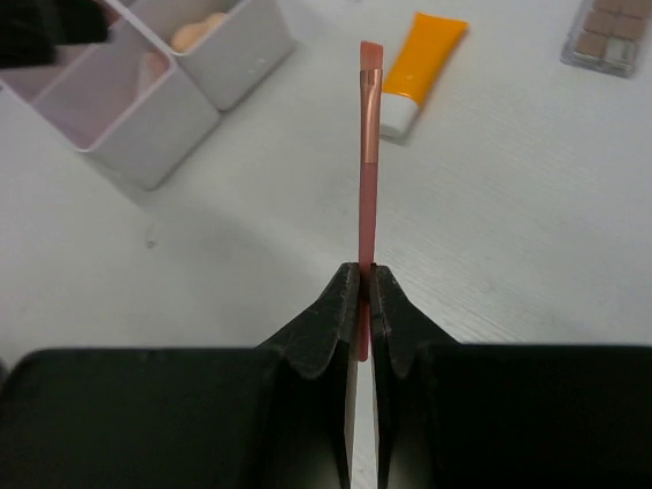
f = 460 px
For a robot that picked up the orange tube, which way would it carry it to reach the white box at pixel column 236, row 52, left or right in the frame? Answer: Left
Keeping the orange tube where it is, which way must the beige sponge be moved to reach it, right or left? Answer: Right
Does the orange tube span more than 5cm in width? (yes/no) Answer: No
